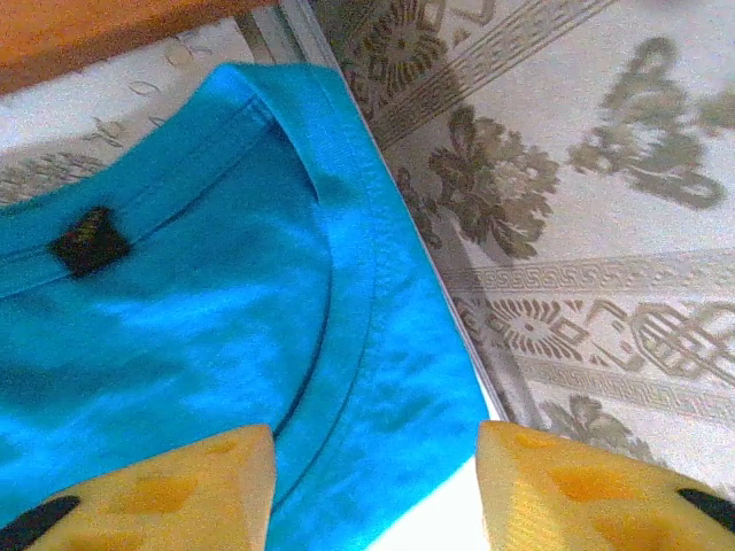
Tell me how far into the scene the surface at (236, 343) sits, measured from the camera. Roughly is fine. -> Roughly 0.14 metres.
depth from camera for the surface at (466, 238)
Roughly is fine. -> Roughly 0.22 metres from the viewpoint.
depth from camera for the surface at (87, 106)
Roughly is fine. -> Close to 0.15 metres.
